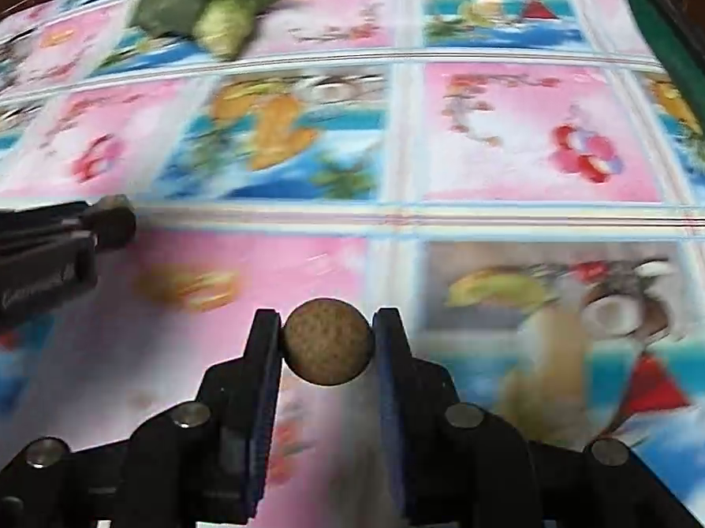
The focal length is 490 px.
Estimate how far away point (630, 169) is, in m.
0.203
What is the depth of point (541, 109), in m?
0.243
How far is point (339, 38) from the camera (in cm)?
33.1
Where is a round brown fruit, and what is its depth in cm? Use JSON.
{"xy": [326, 339], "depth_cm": 11.1}
